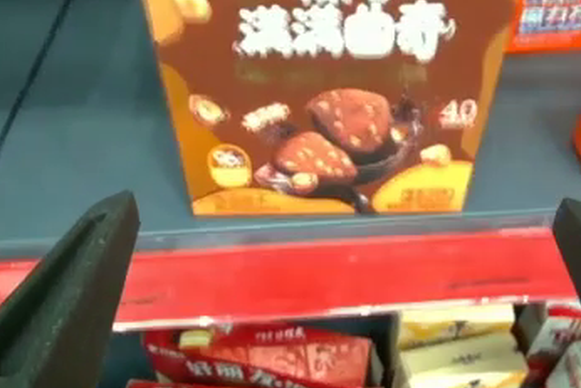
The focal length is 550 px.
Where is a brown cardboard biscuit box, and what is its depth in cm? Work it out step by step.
Position in the image: (331, 27)
Opposite edges: (160, 70), (497, 70)
Apparent size = 497 - 160 = 337 px
Actual size ≈ 13.4 cm
Distance = focal length · actual size / apparent size = 550 · 13.4 / 337 = 21.9 cm
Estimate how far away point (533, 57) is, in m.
0.38
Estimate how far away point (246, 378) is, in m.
0.58
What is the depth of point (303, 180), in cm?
26.1
